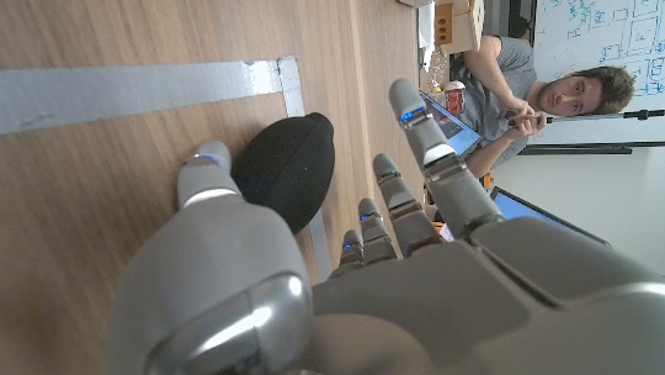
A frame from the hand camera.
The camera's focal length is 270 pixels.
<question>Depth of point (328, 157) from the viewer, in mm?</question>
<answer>156 mm.</answer>
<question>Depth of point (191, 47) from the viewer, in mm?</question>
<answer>135 mm.</answer>
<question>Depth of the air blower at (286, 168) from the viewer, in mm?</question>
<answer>132 mm.</answer>
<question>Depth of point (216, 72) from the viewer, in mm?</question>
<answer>146 mm.</answer>
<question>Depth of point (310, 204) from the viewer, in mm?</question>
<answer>150 mm.</answer>
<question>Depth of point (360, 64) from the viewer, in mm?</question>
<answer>271 mm.</answer>
